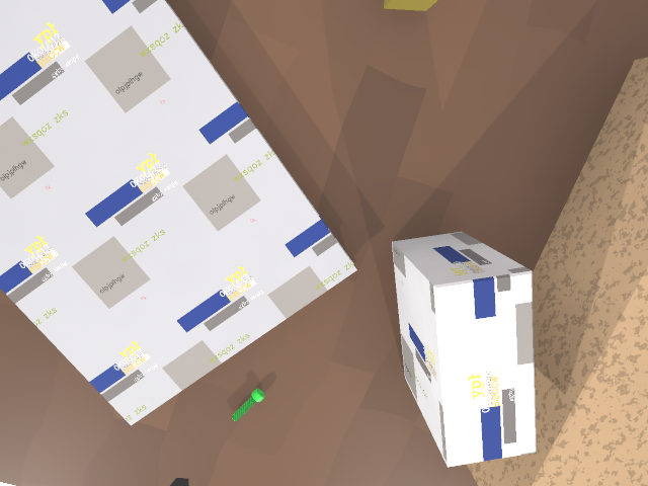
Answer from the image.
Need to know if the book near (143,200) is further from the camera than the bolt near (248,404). No
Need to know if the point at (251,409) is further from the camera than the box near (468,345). Yes
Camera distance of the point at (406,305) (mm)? Its depth is about 217 mm.
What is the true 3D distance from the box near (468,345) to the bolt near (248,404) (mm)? Around 126 mm, point to point.
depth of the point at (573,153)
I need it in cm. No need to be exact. Somewhere near 23 cm.
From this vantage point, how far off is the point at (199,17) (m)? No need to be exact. It's roughly 0.20 m from the lens.
